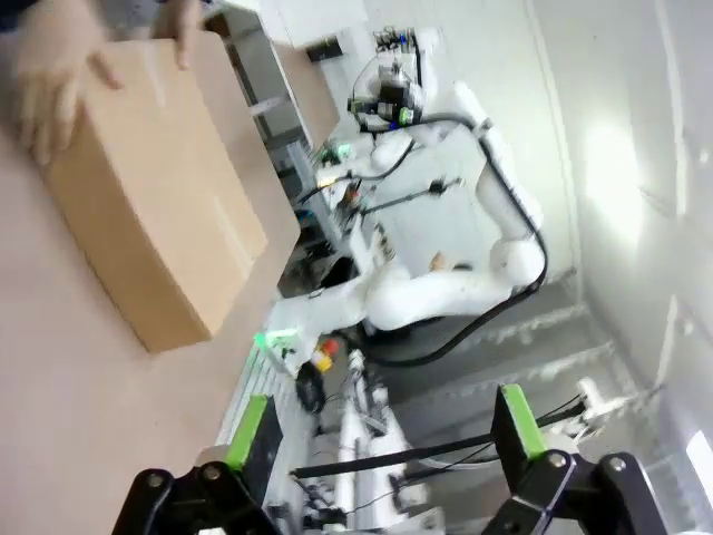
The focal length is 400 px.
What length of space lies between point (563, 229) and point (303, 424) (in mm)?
3386

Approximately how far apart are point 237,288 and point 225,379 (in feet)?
0.541

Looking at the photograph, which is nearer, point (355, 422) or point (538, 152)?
point (355, 422)

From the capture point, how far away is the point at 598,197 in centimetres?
278.0

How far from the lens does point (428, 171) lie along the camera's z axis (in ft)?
10.694

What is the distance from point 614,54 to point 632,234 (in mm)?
1259

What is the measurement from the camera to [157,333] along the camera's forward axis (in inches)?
16.85

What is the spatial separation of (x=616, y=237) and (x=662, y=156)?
1051mm

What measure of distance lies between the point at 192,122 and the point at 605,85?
8.521ft

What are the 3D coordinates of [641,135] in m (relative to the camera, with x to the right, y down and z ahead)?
(1.678, -0.814, 1.868)

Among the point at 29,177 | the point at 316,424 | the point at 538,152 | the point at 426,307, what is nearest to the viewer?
the point at 29,177

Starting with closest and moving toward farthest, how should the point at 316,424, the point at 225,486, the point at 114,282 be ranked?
the point at 225,486, the point at 114,282, the point at 316,424

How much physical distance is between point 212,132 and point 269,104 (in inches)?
61.80

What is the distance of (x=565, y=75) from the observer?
255.5cm

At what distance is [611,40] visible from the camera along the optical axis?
175.0cm

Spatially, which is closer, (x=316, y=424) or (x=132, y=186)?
(x=132, y=186)

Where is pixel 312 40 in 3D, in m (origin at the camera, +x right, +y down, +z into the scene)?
(-0.247, -1.306, 2.004)

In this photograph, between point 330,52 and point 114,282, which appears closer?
point 114,282

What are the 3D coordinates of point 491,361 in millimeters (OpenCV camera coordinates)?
(1236, 804, 3498)

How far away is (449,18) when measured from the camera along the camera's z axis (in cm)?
271.6

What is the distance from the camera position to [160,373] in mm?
451

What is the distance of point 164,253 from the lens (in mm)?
382

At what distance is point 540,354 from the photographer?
339.4 centimetres
